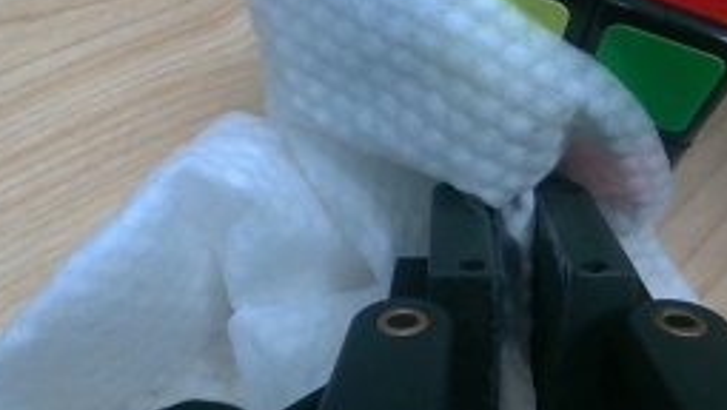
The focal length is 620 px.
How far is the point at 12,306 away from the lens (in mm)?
114

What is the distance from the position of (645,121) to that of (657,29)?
12 mm

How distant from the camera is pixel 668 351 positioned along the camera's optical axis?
0.06m

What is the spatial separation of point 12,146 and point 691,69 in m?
0.12

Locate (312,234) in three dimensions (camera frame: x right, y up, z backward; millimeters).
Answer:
(-8, -5, -97)

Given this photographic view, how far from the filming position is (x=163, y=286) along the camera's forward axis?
3.77 inches

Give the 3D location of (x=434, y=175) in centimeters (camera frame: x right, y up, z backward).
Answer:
(1.1, 0.4, -9.0)

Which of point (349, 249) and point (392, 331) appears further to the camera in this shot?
point (349, 249)

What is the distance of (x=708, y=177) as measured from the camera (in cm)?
11.9

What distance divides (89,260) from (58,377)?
0.02 metres

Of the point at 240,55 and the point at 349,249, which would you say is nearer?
the point at 349,249

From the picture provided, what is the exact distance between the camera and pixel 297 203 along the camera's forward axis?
0.10 metres

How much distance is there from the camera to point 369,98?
3.44 inches

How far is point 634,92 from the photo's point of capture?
8.2cm

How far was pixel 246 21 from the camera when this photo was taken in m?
0.14

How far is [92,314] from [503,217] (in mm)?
60

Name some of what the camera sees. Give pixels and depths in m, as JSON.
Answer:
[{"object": "wipe", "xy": [397, 64], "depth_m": 0.088}]

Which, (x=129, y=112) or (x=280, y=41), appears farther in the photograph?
(x=129, y=112)
